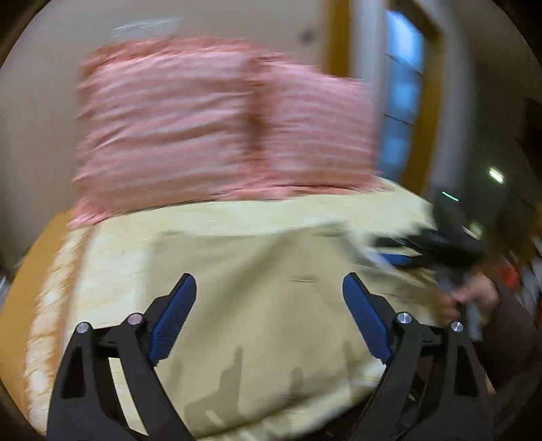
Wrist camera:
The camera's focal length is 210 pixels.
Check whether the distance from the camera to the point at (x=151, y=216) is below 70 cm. Yes.
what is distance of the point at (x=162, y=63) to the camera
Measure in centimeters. 34.4
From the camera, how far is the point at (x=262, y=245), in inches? 12.9
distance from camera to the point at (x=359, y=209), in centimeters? 49.1
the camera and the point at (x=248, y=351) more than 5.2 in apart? Yes.
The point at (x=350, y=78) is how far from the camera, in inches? 25.0
